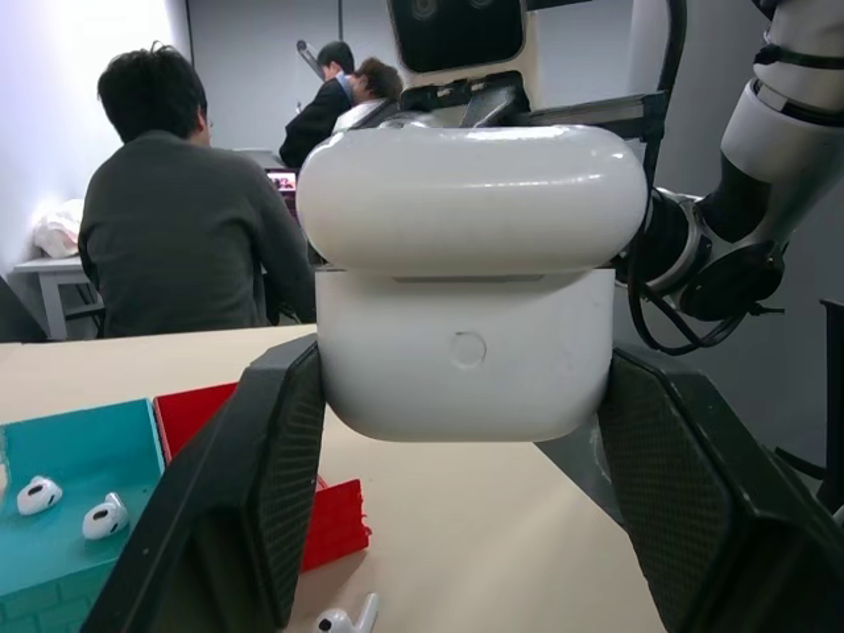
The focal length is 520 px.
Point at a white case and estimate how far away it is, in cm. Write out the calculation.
Location: (464, 346)
Edges: (472, 129), (472, 441)
Size in pixels = 441 − 129 = 312 px
Physical size ≈ 5.0 cm
Distance from the camera = focal length × physical size / size in pixels = 520 × 5.0 / 312 = 8.3 cm
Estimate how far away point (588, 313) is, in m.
0.083
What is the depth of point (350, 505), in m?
0.234
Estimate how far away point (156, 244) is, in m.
0.955
